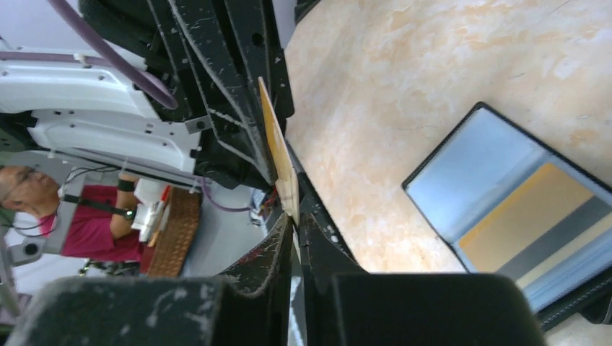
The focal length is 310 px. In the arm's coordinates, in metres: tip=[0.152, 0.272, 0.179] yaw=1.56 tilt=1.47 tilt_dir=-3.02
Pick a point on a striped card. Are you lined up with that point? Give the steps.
Striped card: pixel (530, 222)
Going straight down, the gripper lands at: (469, 266)
Gap right in the picture ≈ 0.049 m
Gap up in the picture ≈ 0.018 m
Picture right, in the arm's axes = (cos(yaw), sin(yaw)) = (cos(1.56), sin(1.56)) = (0.011, 1.000)
Picture up, in the arm's axes = (-sin(yaw), cos(yaw)) = (-1.000, 0.011)
Move = gap right × picture right + gap up × picture up = 0.049 × (0.011, 1.000) + 0.018 × (-1.000, 0.011) = (-0.017, 0.049) m
Goal = tip + move = (0.152, 0.272) + (-0.017, 0.049) = (0.135, 0.321) m
Distance to move = √((-0.017)² + 0.049²) = 0.052 m
Lined up (within 0.02 m)? 0.052 ≥ 0.02, so no
